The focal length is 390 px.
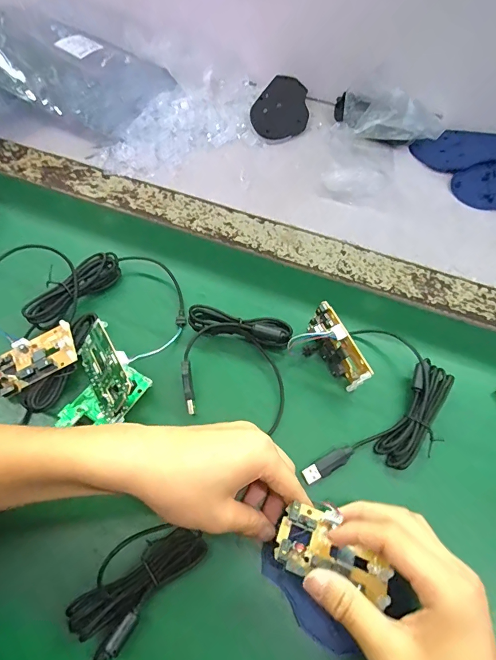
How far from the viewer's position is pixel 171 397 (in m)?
0.37

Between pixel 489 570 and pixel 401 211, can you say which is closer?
pixel 489 570

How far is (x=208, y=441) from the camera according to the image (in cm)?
26.7

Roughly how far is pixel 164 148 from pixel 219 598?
19.09 inches

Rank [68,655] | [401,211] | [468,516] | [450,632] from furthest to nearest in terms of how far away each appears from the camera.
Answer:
[401,211], [468,516], [68,655], [450,632]

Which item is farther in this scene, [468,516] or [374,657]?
[468,516]

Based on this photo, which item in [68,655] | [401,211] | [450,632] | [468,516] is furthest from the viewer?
[401,211]

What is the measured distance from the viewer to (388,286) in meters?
0.42

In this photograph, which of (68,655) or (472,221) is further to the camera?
(472,221)

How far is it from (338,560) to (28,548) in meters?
0.24

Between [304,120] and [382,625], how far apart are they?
1.828 ft

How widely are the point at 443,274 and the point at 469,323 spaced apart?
6.1 centimetres

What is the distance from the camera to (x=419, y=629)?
21.6cm

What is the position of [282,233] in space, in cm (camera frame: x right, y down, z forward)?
(3.9, -11.0, 44.6)

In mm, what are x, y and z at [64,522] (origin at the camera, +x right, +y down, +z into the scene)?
(-149, 156, 317)

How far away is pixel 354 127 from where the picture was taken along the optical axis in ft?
1.63

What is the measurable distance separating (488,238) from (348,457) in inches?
12.50

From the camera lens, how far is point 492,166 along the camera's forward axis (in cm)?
49.6

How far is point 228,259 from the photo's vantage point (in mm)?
430

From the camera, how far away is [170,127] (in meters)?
0.50

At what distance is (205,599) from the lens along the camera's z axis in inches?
11.60

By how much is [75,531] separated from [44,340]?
0.17 metres

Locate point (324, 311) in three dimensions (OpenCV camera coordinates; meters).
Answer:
(0.069, -0.016, 0.352)
